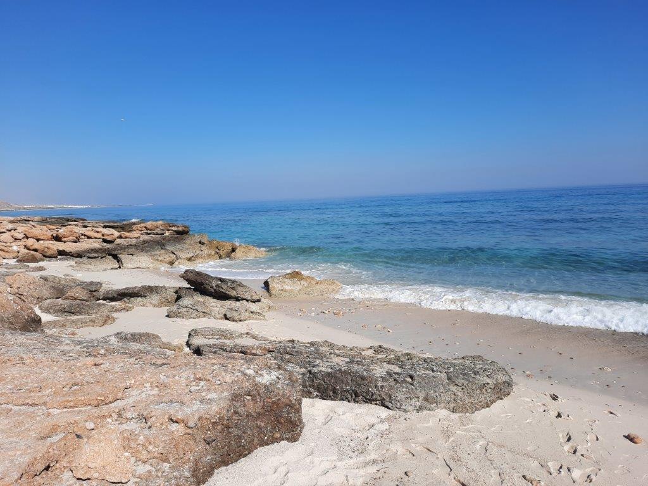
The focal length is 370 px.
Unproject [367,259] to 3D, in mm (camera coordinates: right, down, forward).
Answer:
(2081, 764, 17391)

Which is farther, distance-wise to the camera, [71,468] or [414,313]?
[414,313]

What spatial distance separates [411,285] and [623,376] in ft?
21.6

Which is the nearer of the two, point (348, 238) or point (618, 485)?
point (618, 485)

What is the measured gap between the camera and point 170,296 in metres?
9.16

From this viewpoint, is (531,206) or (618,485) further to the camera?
(531,206)

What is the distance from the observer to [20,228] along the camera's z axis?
20.8m

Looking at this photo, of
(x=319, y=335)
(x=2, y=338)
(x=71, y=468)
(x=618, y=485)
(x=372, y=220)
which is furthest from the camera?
(x=372, y=220)

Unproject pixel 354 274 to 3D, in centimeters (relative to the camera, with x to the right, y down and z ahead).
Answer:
(121, 123, 1443)

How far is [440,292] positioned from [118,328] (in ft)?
27.1

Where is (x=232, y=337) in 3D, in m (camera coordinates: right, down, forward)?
(-1.39, 1.44, 5.60)

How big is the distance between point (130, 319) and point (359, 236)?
19.1 metres

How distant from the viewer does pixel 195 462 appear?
2.79 m

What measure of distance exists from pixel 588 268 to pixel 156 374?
48.0 feet

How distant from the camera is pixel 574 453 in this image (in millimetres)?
3506

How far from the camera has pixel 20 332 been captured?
14.1ft

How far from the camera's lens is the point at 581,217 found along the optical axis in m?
28.8

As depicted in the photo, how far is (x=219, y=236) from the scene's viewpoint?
3284 centimetres

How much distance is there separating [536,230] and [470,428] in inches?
921

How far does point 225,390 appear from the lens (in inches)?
122

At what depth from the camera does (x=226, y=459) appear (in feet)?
9.74

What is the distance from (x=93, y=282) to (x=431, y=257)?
13.0m

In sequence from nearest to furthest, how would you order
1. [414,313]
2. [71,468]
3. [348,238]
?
[71,468] < [414,313] < [348,238]
